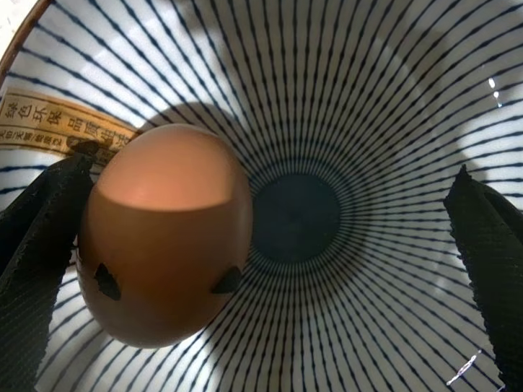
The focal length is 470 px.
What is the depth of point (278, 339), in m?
0.165
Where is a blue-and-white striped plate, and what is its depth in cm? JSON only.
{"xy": [395, 62], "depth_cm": 13.9}
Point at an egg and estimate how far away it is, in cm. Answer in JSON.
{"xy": [168, 212], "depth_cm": 9.8}
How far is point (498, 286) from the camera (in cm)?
9.7
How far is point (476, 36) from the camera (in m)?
0.132
